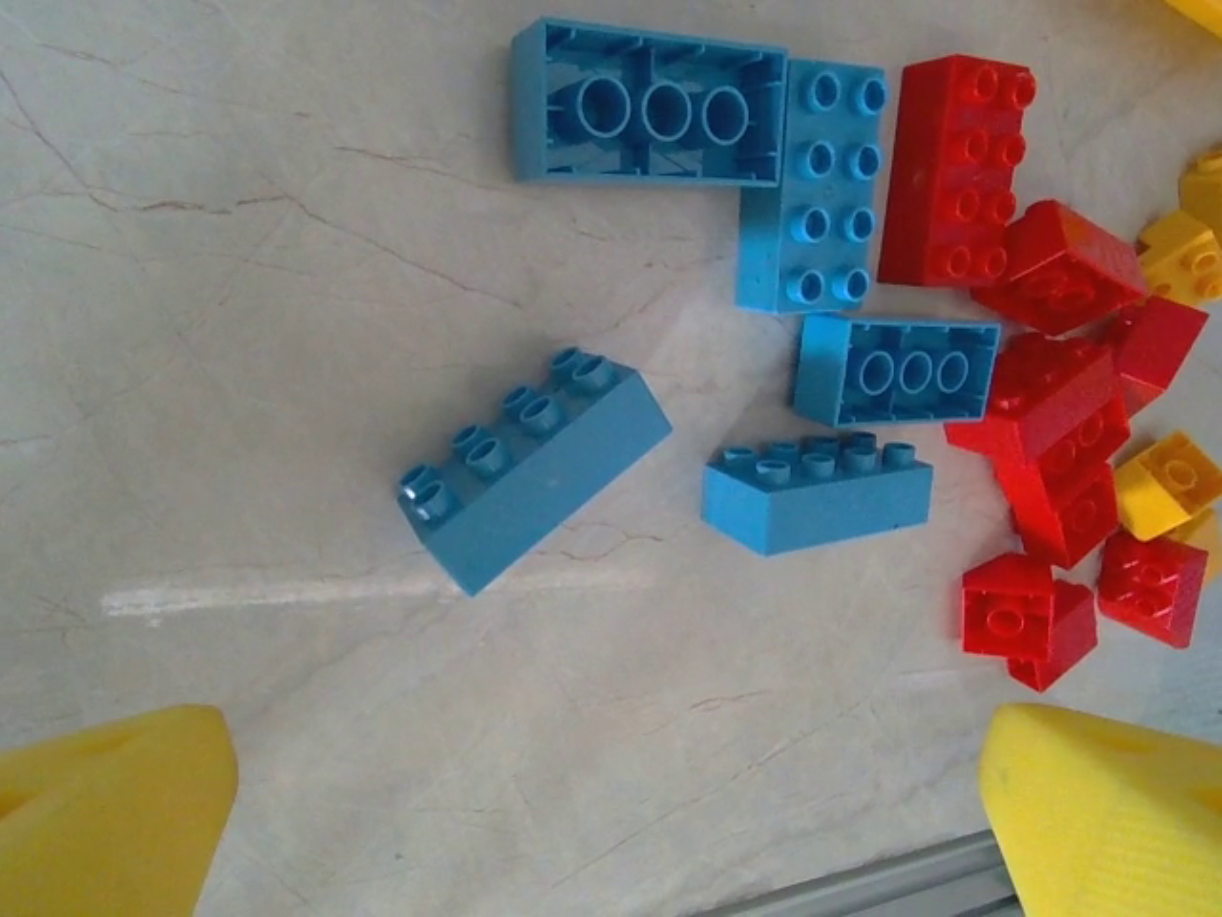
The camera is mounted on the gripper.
Operator: As a shutter curtain closes across the frame starting from the right, which is hidden last, the red lego at <961, 148> or the blue brick at <520, 472>?
Robot: the blue brick
Operator: If this photo were mirrored horizontally, would the red lego at <961, 148> appear to the left or right of the blue brick at <520, 472>?
Robot: left
